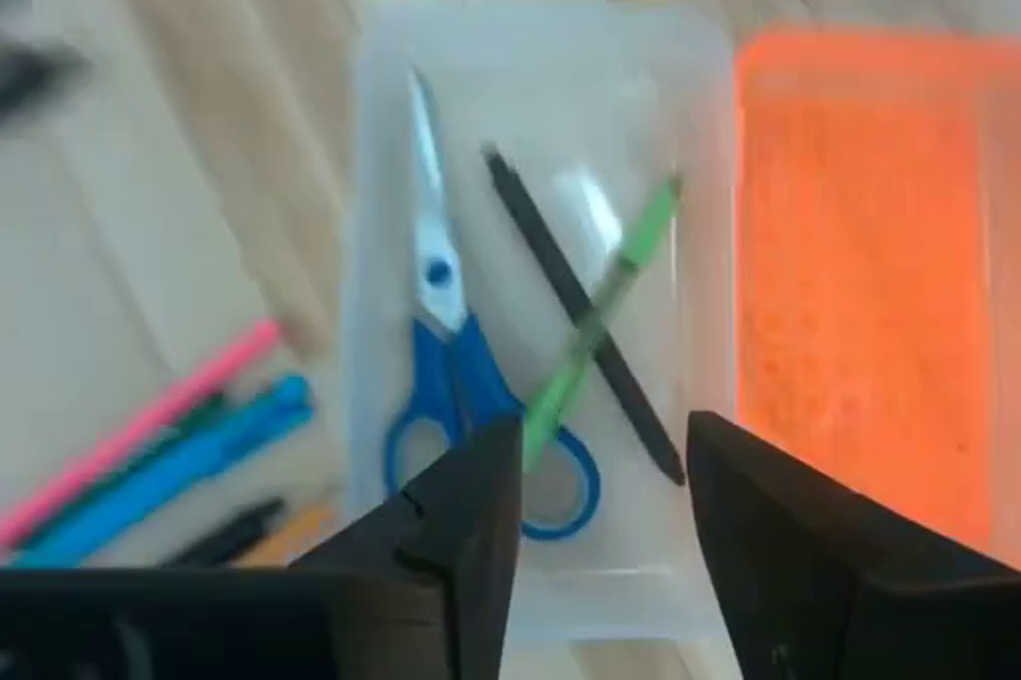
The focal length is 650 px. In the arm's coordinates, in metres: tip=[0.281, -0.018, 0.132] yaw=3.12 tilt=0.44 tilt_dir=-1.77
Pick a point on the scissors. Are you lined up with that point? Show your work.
Scissors: pixel (453, 371)
Where the gripper would land: (543, 400)
Gap right in the image: about -0.033 m
Gap up in the image: about 0.010 m
Image right, in the arm's axes = (cos(yaw), sin(yaw)) = (cos(3.12), sin(3.12)) = (-1.000, 0.022)
Image up, in the arm's axes = (-sin(yaw), cos(yaw)) = (-0.022, -1.000)
Move = gap right * image right + gap up * image up = -0.033 * (-1.000, 0.022) + 0.010 * (-0.022, -1.000) = (0.033, -0.011) m
New position = tip + move = (0.281, -0.018) + (0.033, -0.011) = (0.314, -0.029) m
Length of the move = sqrt(0.033^2 + (-0.011)^2) = 0.035 m
Lined up (within 0.02 m)? 0.035 >= 0.02, so no
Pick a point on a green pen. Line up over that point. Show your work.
Green pen: pixel (593, 332)
Where the gripper would land: (543, 400)
Gap right in the image: about 0.019 m
Gap up in the image: about 0.026 m
Image right, in the arm's axes = (cos(yaw), sin(yaw)) = (cos(3.12), sin(3.12)) = (-1.000, 0.022)
Image up, in the arm's axes = (-sin(yaw), cos(yaw)) = (-0.022, -1.000)
Move = gap right * image right + gap up * image up = 0.019 * (-1.000, 0.022) + 0.026 * (-0.022, -1.000) = (-0.020, -0.026) m
New position = tip + move = (0.281, -0.018) + (-0.020, -0.026) = (0.261, -0.044) m
Length of the move = sqrt((-0.020)^2 + (-0.026)^2) = 0.033 m
Lined up to begin with (within 0.02 m)? 0.033 >= 0.02, so no
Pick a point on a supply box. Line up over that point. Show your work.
Supply box: pixel (543, 302)
Where the gripper would land: (543, 400)
Gap right in the image: about 0.000 m
Gap up in the image: about 0.038 m
Image right, in the arm's axes = (cos(yaw), sin(yaw)) = (cos(3.12), sin(3.12)) = (-1.000, 0.022)
Image up, in the arm's axes = (-sin(yaw), cos(yaw)) = (-0.022, -1.000)
Move = gap right * image right + gap up * image up = 0.000 * (-1.000, 0.022) + 0.038 * (-0.022, -1.000) = (-0.001, -0.038) m
New position = tip + move = (0.281, -0.018) + (-0.001, -0.038) = (0.280, -0.056) m
Length of the move = sqrt((-0.001)^2 + (-0.038)^2) = 0.038 m
Lined up to begin with (within 0.02 m)? 0.038 >= 0.02, so no
